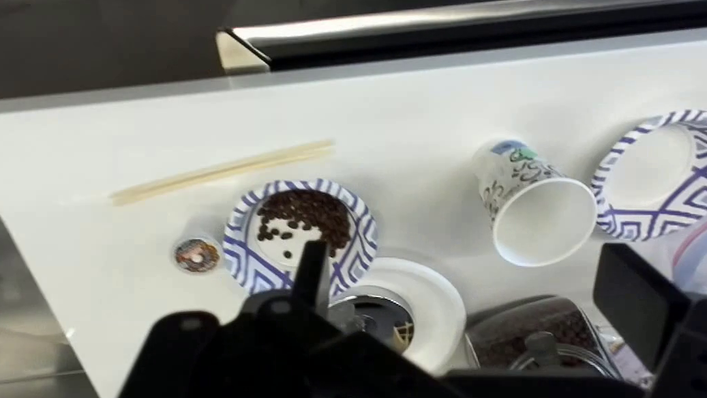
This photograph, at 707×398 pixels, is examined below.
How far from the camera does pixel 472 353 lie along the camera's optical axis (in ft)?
1.816

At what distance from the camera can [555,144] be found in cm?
49.7

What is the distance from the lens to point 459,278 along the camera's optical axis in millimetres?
581

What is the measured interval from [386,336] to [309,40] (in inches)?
13.76

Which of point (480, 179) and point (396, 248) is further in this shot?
point (396, 248)

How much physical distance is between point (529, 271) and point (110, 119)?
0.471 metres

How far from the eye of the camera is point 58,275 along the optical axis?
0.537 metres

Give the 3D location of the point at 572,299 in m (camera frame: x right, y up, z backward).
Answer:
(0.273, -0.125, -0.614)

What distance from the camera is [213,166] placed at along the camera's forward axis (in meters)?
0.485

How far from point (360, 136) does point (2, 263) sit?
54.0cm

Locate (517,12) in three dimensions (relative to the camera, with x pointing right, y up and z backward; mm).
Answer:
(154, 175, -468)

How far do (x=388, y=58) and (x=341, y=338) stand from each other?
16.23 inches

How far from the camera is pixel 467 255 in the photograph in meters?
0.563

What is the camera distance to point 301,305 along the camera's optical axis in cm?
11.6

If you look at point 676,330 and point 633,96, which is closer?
point 676,330

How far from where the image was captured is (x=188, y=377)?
0.092 metres

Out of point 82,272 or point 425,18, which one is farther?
point 82,272

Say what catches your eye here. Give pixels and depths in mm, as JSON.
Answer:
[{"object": "metal lid", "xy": [380, 312], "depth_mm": 582}]
